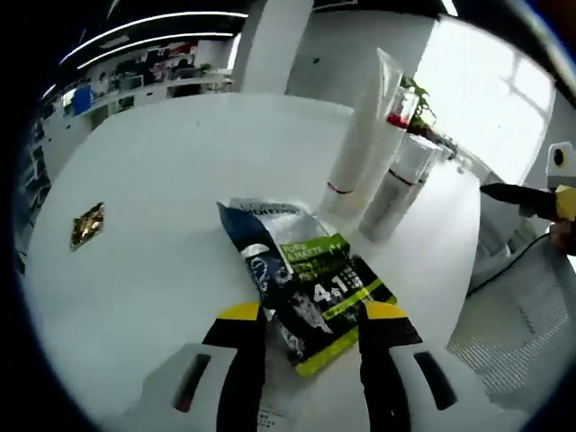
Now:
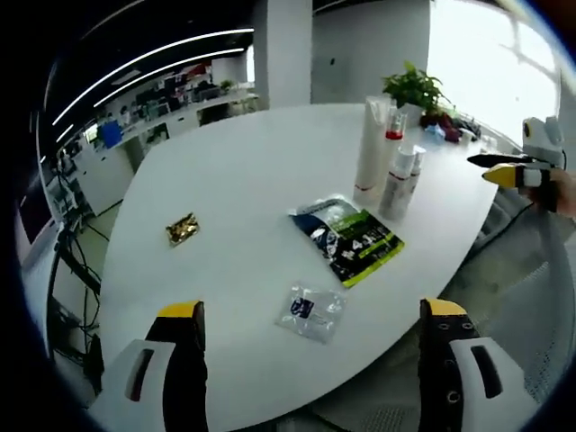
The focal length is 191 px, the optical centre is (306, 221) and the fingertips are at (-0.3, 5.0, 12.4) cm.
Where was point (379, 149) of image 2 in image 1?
[374, 137]
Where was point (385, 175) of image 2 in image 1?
[379, 176]
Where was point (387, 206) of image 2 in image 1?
[375, 222]
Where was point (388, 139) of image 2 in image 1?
[389, 124]
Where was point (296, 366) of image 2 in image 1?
out of view
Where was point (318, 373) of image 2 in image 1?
out of view
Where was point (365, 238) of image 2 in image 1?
[336, 285]
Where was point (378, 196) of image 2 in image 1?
[362, 205]
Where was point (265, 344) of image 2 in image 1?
out of view
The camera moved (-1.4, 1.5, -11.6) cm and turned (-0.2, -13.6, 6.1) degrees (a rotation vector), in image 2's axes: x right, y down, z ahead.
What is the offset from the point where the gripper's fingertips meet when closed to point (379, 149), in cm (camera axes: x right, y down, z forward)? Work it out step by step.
In image 1: (374, 137)
Lens distortion: large, but it mostly cancels out here
Corrected for the turn = (374, 137) rotated by (0.2, 13.6, -6.1) degrees = (420, 116)
Shift in x = 420 - 379 = 41 px
Pixels from centre = 420 - 306 = 114 px
Depth = (focal length × move right - pixels from centre × move ahead) / shift = (191 × (-1.4) - 114 × (-11.6)) / 41 = (-267.4 - (-1322.4)) / 41 = 1055 / 41 = 25.7 cm
Right of the camera ≈ 10.8 cm
Down from the camera ≈ -10.7 cm
From the fingertips = (right, down, depth) - fingertips = (10.8, -10.7, 25.7) - (-0.3, 5.0, 12.4) = (11.1, -15.7, 13.3) cm
Between the fingers? no
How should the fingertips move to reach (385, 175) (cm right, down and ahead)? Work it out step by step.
In image 1: (379, 176)
Lens distortion: too large to triangulate
Depth by eye ≈ 31.0 cm
Right of the camera ≈ 14.0 cm
Down from the camera ≈ -8.2 cm
From the fingertips = (right, down, depth) - fingertips = (14.0, -8.2, 31.0) - (-0.3, 5.0, 12.4) = (14.3, -13.2, 18.6) cm
Between the fingers? no
